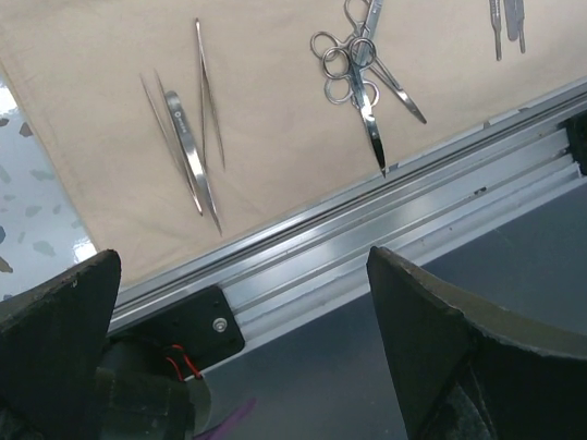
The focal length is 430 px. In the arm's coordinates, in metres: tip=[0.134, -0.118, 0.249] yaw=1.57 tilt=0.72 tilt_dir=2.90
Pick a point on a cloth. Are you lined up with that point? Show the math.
Cloth: pixel (83, 3)
Spot straight below the gripper: (201, 171)
Error right in the picture ≈ -0.092 m
Error up in the picture ≈ 0.138 m
Picture right, in the arm's axes = (cos(yaw), sin(yaw)) = (cos(1.57), sin(1.57)) = (0.001, 1.000)
Picture up, in the arm's axes = (-sin(yaw), cos(yaw)) = (-1.000, 0.001)
Move = error right · picture right + error up · picture up = -0.092 · (0.001, 1.000) + 0.138 · (-1.000, 0.001) = (-0.138, -0.092) m
Goal = tip + move = (0.134, -0.118) + (-0.138, -0.092) = (-0.004, -0.210) m
Length of the move = √((-0.138)² + (-0.092)²) = 0.166 m
Lined up (within 0.02 m)? 0.166 ≥ 0.02, so no
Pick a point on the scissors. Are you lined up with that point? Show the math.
Scissors: pixel (356, 56)
Spot straight below the gripper: (201, 171)
Error right in the picture ≈ 0.146 m
Error up in the picture ≈ 0.104 m
Picture right, in the arm's axes = (cos(yaw), sin(yaw)) = (cos(1.57), sin(1.57)) = (0.001, 1.000)
Picture up, in the arm's axes = (-sin(yaw), cos(yaw)) = (-1.000, 0.001)
Move = error right · picture right + error up · picture up = 0.146 · (0.001, 1.000) + 0.104 · (-1.000, 0.001) = (-0.104, 0.146) m
Goal = tip + move = (0.134, -0.118) + (-0.104, 0.146) = (0.030, 0.028) m
Length of the move = √((-0.104)² + 0.146²) = 0.179 m
Lined up (within 0.02 m)? 0.179 ≥ 0.02, so no
